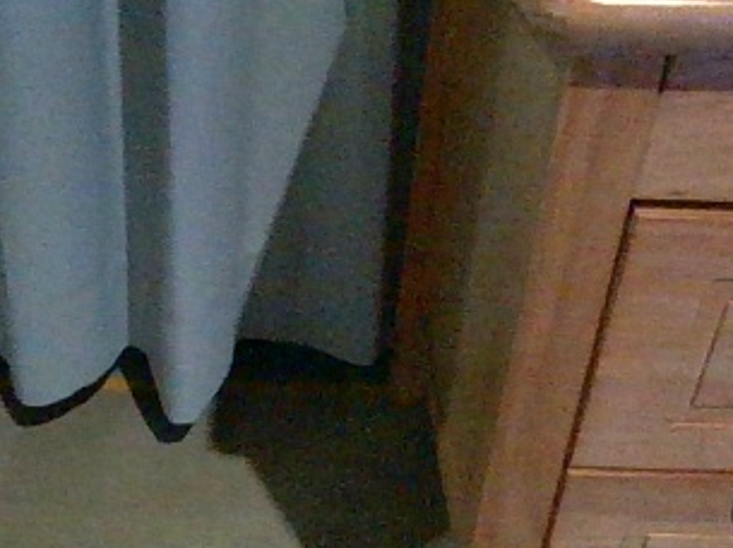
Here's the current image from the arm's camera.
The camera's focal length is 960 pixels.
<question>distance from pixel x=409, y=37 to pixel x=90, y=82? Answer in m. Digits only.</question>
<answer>0.249</answer>
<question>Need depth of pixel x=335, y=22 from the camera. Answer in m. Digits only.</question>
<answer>0.744</answer>
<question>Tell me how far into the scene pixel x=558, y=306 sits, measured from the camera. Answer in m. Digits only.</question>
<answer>0.426</answer>
